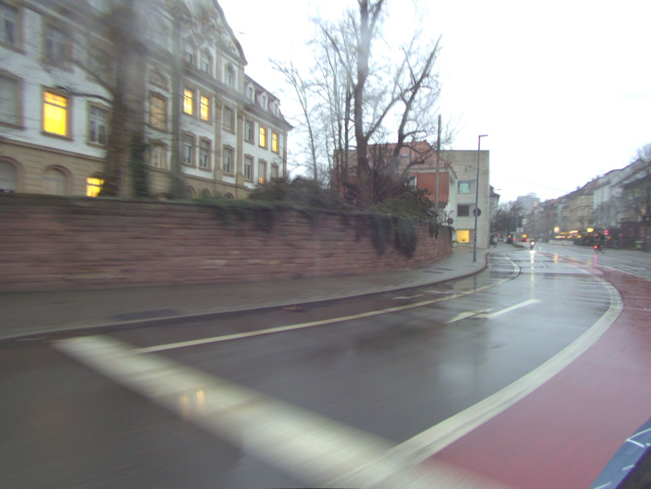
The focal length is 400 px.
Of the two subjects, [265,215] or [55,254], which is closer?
[55,254]

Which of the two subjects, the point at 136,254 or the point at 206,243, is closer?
the point at 136,254

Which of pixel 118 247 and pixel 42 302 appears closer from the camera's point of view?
pixel 42 302

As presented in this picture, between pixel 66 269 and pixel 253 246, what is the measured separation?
5.11m

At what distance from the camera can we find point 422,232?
2151 cm

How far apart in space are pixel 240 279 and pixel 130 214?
146 inches

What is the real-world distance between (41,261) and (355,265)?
34.0 feet

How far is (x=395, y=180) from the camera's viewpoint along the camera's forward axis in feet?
83.8

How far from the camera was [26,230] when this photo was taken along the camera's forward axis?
985 centimetres

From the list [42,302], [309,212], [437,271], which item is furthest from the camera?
[437,271]

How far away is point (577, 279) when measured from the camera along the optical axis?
16.2 m

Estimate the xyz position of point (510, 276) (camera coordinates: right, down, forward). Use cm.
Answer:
(850, 138, 1874)

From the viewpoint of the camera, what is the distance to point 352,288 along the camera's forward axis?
12200 millimetres

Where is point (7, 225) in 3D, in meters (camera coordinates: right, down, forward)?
(-7.74, -0.44, 9.64)

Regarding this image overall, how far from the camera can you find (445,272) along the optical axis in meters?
18.7

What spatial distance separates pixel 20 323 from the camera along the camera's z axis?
6.68 meters

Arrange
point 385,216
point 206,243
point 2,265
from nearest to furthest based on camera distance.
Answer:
point 2,265, point 206,243, point 385,216

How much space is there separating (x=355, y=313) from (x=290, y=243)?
13.6ft

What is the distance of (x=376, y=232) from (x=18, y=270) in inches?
478

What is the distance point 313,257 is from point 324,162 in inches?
710

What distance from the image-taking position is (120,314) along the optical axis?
7669 mm

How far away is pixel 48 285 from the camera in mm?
10047

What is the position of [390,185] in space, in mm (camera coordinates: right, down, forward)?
(4199, -3660, 26071)
